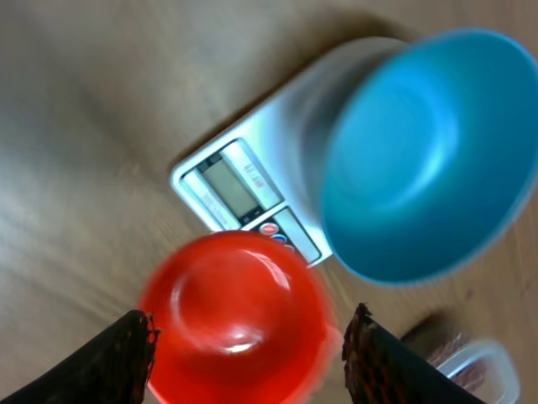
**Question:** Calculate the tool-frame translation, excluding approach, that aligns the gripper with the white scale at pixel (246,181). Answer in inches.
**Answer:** 0.2 inches to the left; 1.5 inches down.

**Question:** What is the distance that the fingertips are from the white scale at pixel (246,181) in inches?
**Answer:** ~7.7 inches.

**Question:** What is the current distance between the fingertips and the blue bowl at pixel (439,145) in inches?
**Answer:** ~10.3 inches.

